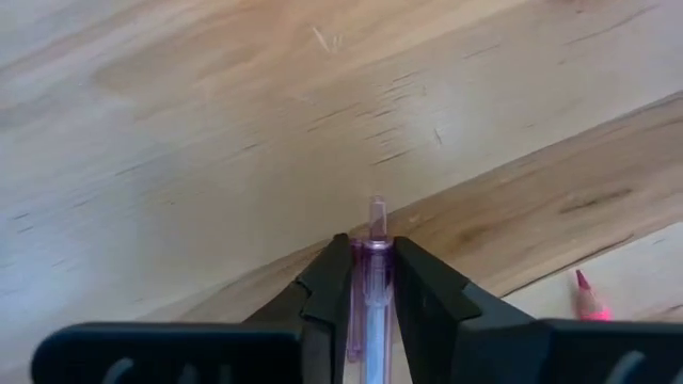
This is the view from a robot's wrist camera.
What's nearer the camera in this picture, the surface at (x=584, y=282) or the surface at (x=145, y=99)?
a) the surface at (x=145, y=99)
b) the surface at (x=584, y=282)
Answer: a
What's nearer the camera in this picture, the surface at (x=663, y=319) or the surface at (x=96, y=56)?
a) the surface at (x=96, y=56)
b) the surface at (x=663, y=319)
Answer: a
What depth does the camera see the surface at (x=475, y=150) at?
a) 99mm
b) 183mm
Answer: a
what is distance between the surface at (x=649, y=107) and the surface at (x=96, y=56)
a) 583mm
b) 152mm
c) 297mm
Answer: b
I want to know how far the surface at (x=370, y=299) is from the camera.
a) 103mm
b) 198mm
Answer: a
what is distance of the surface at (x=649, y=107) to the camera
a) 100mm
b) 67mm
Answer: a
